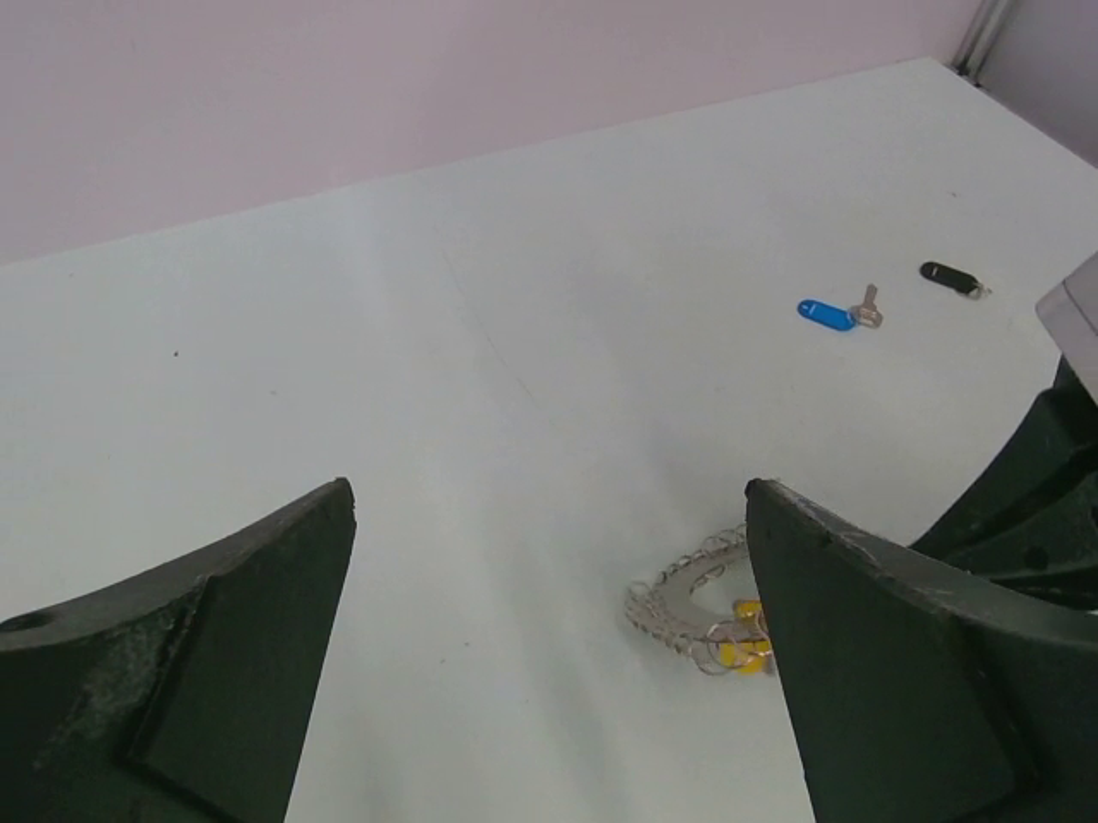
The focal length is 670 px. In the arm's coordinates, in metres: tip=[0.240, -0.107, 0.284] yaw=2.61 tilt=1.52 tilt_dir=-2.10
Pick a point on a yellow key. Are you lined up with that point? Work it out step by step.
Yellow key: pixel (742, 654)
Spot straight below the gripper: (553, 744)
Offset right in the picture ≈ 0.112 m
Offset up in the picture ≈ 0.048 m
Picture right, in the arm's axes = (cos(yaw), sin(yaw)) = (cos(2.61), sin(2.61)) = (-0.862, 0.507)
Picture up, in the arm's axes = (-sin(yaw), cos(yaw)) = (-0.507, -0.862)
Move = offset right × picture right + offset up × picture up = 0.112 × (-0.862, 0.507) + 0.048 × (-0.507, -0.862) = (-0.121, 0.015) m
Target = tip + move = (0.240, -0.107) + (-0.121, 0.015) = (0.119, -0.092) m
Distance to move = √((-0.121)² + 0.015²) = 0.122 m
Lined up (within 0.02 m)? 0.122 ≥ 0.02, so no
